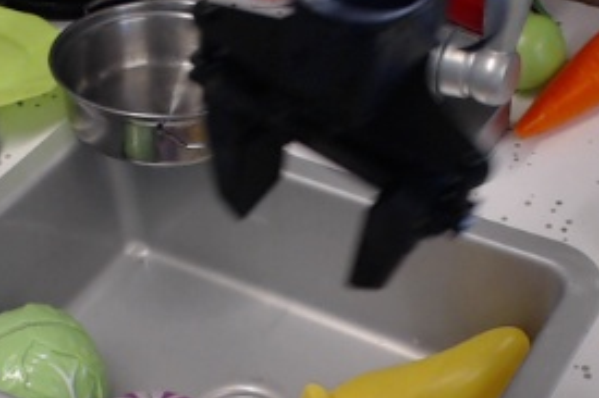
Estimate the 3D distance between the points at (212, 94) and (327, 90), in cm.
4.4
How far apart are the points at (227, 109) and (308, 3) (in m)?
0.07
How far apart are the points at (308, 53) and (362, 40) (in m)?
0.02
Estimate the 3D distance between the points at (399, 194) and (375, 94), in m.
0.03
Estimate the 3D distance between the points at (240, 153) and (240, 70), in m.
0.03
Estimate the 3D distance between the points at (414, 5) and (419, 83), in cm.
4.9
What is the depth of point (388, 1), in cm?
34.2
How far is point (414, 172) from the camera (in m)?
0.39
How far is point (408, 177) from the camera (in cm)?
38.8
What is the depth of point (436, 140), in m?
0.38
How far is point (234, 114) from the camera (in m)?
0.40
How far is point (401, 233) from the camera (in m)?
0.39
